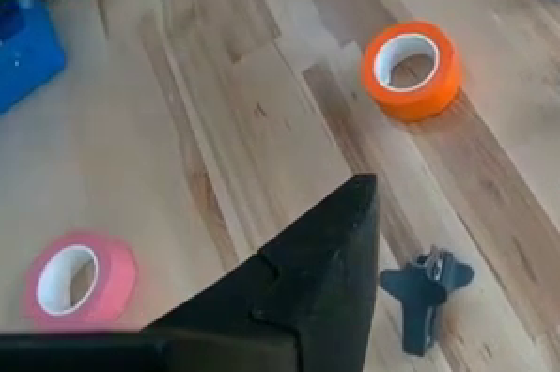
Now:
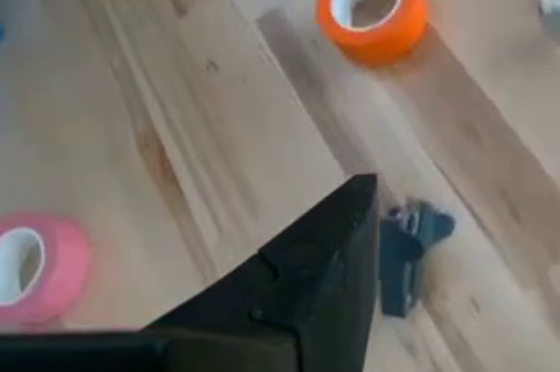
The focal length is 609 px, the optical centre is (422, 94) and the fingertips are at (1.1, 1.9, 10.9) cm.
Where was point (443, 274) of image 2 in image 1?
[460, 319]
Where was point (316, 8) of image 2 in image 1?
[360, 67]
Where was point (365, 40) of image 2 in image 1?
[402, 100]
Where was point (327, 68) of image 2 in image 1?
[364, 121]
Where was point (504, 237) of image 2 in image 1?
[517, 289]
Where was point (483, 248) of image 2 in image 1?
[498, 298]
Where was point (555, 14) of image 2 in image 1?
out of view
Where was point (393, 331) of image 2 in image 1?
[411, 368]
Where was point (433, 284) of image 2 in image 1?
[450, 328]
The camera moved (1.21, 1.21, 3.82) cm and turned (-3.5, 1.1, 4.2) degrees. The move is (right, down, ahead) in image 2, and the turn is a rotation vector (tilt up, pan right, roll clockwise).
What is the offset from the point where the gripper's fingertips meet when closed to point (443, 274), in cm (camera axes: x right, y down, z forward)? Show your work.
Match in image 1: (460, 319)
Lens distortion: small
Corrected for the turn = (460, 319) rotated by (3.5, -1.1, -4.2) degrees = (462, 275)
Parallax in x = 462 - 443 = 19 px
Pixels from centre = 462 - 422 = 40 px
Depth = (focal length * move right - pixels from centre * move ahead) / parallax = (609 * 1.21 - 40 * 3.82) / 19 = (736.89 - 152.8) / 19 = 584.09 / 19 = 30.7 cm
Right of the camera = (x - centre x) * depth / focal length = (443 - 422) * 30.7 / 609 = 1.1 cm
Down from the camera = (y - centre y) * depth / focal length = (274 - 94) * 30.7 / 609 = 9.1 cm
From the fingertips = (right, down, depth) - fingertips = (1.1, 9.1, 30.7) - (1.1, 1.9, 10.9) = (0.0, 7.2, 19.8) cm
Is that point where the fingertips would close? no
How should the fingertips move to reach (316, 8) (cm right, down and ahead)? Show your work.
Match in image 1: (360, 67)
Lens distortion: small
Corrected for the turn = (360, 67) rotated by (3.5, -1.1, -4.2) degrees = (345, 35)
Parallax in x = 345 - 316 = 29 px
Pixels from centre = 345 - 422 = -77 px
Depth = (focal length * move right - pixels from centre * move ahead) / parallax = (609 * 1.21 - (-77) * 3.82) / 29 = (736.89 - (-294.14)) / 29 = 1031.03 / 29 = 35.6 cm
Right of the camera = (x - centre x) * depth / focal length = (316 - 422) * 35.6 / 609 = -6.2 cm
Down from the camera = (y - centre y) * depth / focal length = (8 - 94) * 35.6 / 609 = -5.0 cm
From the fingertips = (right, down, depth) - fingertips = (-6.2, -5.0, 35.6) - (1.1, 1.9, 10.9) = (-7.3, -6.9, 24.7) cm
Is that point where the fingertips would close? no
